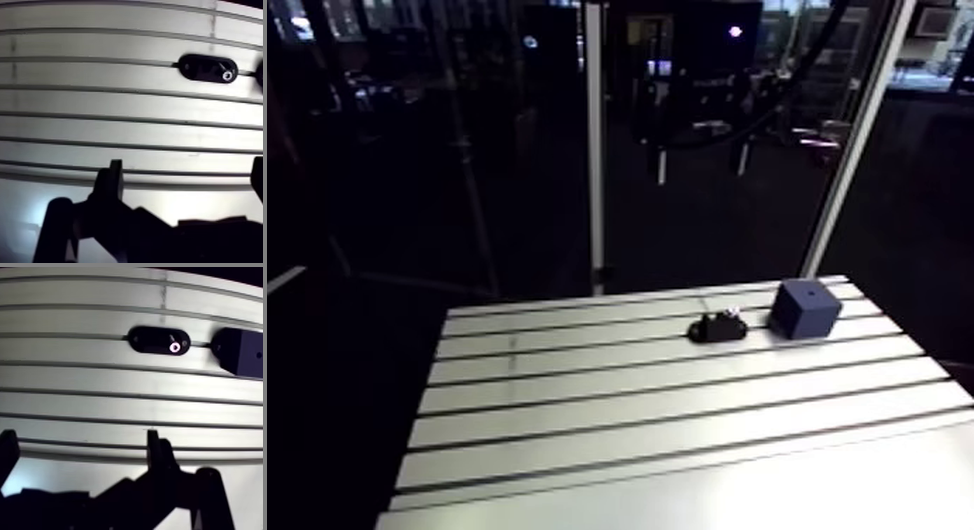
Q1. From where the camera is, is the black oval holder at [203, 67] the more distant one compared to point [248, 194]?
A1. no

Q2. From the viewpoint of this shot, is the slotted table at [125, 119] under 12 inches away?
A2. no

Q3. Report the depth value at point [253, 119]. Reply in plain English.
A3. Around 18.6 inches.

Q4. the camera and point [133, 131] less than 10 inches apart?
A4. no

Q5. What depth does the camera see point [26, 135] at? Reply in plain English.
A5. I'd say 18.7 inches.

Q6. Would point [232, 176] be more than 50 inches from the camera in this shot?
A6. no

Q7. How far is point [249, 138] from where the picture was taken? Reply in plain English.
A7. Approximately 19.0 inches.

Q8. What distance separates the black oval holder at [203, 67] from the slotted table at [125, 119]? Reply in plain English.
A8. Looks like 6.4 inches.

